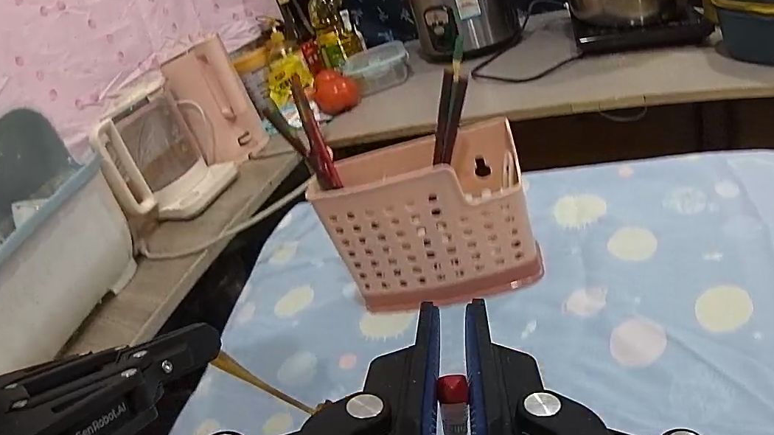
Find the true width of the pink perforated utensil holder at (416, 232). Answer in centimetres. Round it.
18 cm.

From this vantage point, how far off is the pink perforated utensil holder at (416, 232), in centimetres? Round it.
40 cm.

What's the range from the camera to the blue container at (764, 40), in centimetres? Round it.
60 cm.

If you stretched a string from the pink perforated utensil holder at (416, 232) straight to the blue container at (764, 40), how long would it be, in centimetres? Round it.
66 cm.

